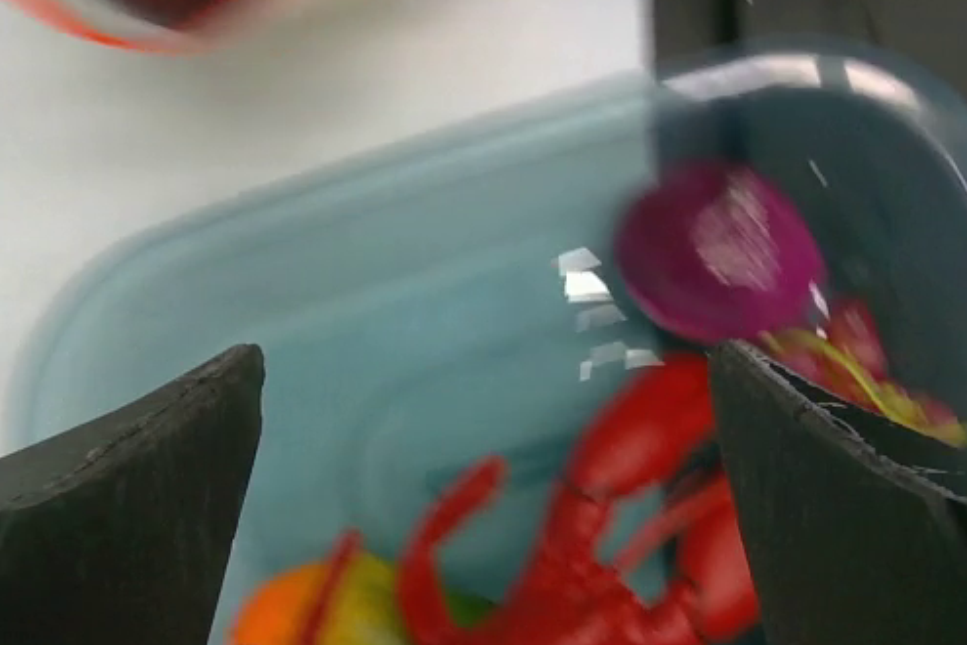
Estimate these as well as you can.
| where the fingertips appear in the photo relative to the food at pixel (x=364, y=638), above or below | above |
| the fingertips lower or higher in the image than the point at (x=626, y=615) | higher |
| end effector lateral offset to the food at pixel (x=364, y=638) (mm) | left by 45 |
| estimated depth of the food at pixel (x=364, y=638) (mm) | 271 |
